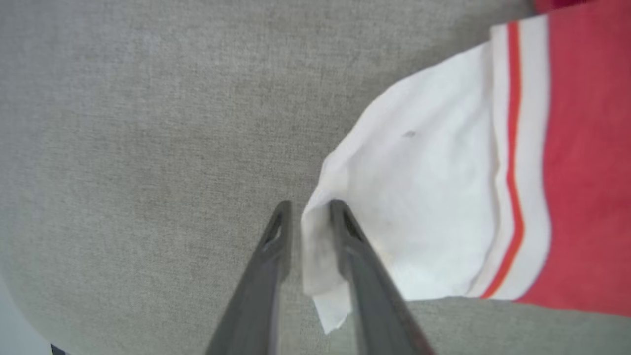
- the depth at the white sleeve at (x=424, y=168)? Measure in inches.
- About 3.9 inches
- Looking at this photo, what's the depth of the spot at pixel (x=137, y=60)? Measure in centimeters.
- About 11.1 centimeters
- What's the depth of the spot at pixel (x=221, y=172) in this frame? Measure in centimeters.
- About 11.4 centimeters
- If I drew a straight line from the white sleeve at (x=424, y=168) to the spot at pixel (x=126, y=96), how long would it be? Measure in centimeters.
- About 14.2 centimeters
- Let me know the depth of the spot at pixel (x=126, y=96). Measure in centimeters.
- About 11.4 centimeters
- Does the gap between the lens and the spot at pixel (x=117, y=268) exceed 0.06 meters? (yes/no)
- Yes
